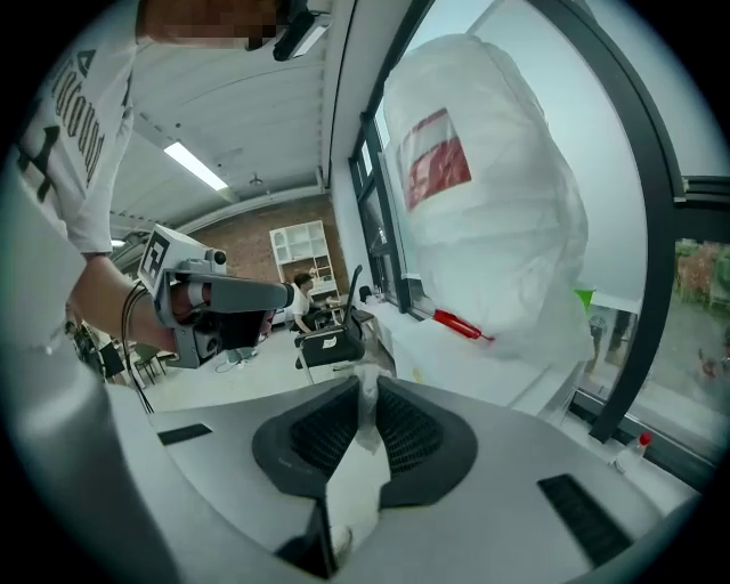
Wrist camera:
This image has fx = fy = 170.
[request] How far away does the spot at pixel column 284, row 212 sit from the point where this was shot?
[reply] I'd estimate 3.09 m.
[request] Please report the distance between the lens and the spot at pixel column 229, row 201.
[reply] I'd estimate 2.49 m.
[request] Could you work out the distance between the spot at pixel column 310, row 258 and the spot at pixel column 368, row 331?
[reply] Straight line: 2.01 m.
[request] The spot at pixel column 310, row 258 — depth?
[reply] Maybe 3.31 m.
